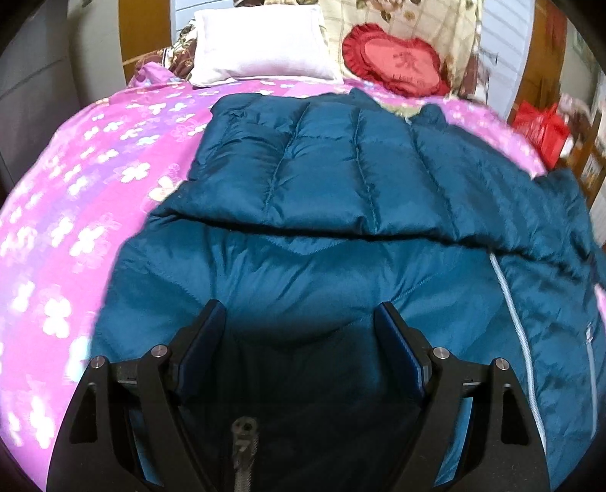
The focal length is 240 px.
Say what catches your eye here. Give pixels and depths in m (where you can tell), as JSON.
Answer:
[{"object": "white pillow", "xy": [260, 43]}, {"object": "jacket", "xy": [340, 210], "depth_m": 0.127}]

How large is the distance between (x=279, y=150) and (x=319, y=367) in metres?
0.15

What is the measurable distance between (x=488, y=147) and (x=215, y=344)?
0.45 meters

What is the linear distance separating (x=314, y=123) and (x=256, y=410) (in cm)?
22.1

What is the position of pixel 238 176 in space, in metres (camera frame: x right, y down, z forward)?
(-0.040, -0.043, 0.137)

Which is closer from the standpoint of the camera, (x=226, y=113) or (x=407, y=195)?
(x=407, y=195)

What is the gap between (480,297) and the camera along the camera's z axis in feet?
0.37

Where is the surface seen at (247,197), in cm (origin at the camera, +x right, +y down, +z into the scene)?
(-3.1, -2.8, 12.9)

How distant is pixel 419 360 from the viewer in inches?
2.66

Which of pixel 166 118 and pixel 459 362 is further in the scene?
pixel 166 118

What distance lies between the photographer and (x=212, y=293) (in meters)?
0.11

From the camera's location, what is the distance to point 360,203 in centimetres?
13.1

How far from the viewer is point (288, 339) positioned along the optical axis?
0.10 meters

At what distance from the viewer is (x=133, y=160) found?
220 mm

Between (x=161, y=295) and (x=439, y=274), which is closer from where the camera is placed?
(x=161, y=295)

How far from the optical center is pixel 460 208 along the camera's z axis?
13.4 centimetres

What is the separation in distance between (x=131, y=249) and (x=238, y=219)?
71 mm

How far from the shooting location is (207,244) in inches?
4.93
